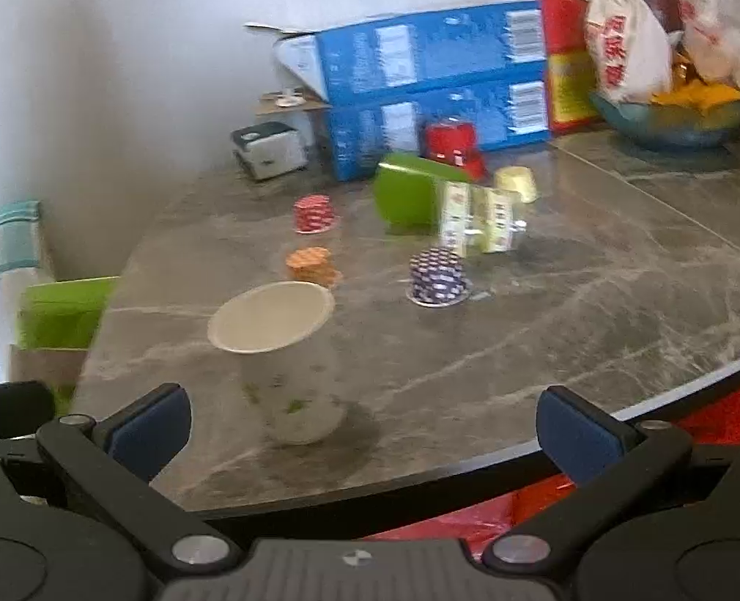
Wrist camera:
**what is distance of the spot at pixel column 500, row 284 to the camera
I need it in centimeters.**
Its depth is about 43.5 cm.

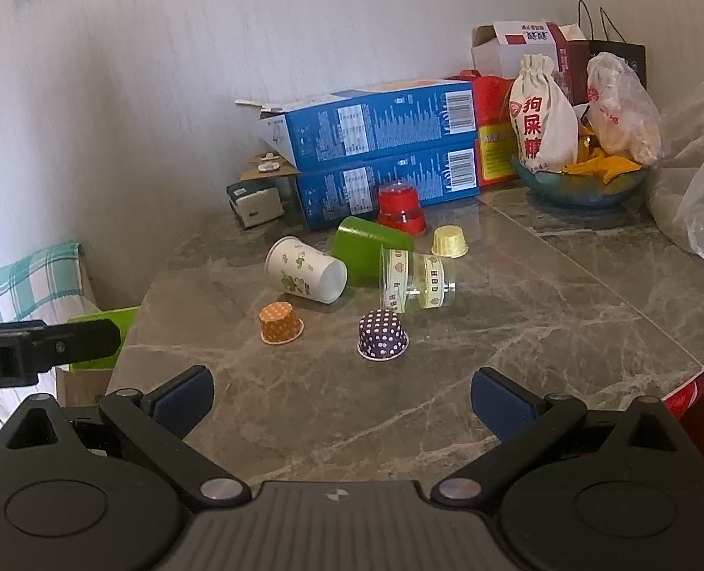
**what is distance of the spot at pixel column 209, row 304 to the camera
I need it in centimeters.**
Its depth is about 53.6 cm.

